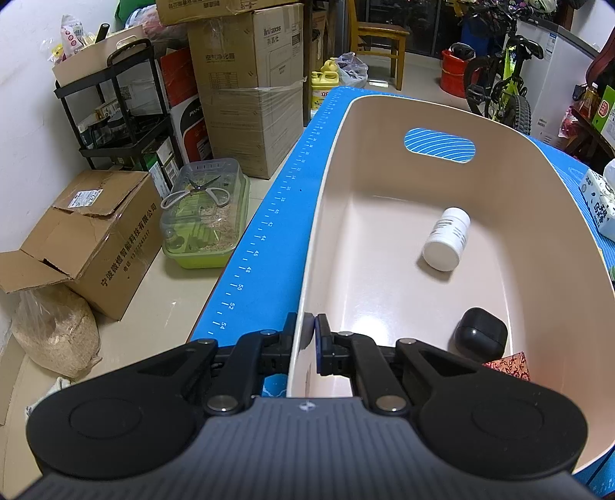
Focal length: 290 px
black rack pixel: 115,115
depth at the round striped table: no round striped table visible
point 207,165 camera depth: 85cm
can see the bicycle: yes
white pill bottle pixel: 446,239
